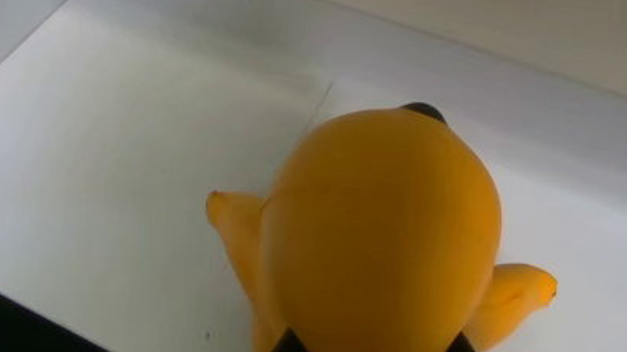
What depth does the camera see point (63, 216) at, in centimetres? Digits only.

22.0

Compute the depth of point (208, 38) in camera coordinates. Report lengths in centimetres. Digits only.

26.6

How far into the scene is point (98, 291), counting from the camera, in centimetres? Digits only.

20.3

Do you think point (363, 55) or point (572, 184) is closer to the camera?

point (572, 184)

Distance of point (354, 109) from the lens, in centimetres? Digits only.

23.7

how far away is point (63, 216) from point (321, 310)
Report lengths in centimetres. Digits only.

17.4

Give the 3D distance separating point (363, 55) and point (354, 109). Report lengths in centimetres. Digits only.

3.4

